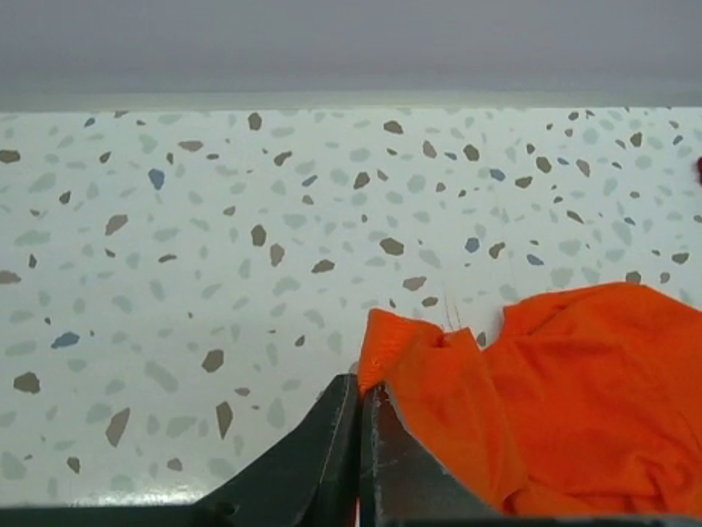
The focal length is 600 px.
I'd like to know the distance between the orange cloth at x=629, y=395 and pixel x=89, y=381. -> roughly 0.410 m
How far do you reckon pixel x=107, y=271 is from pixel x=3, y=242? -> roughly 0.085 m
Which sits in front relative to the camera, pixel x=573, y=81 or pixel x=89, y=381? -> pixel x=89, y=381
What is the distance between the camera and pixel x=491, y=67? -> roughly 0.582 m
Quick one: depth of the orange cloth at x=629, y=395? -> roughly 0.445 m
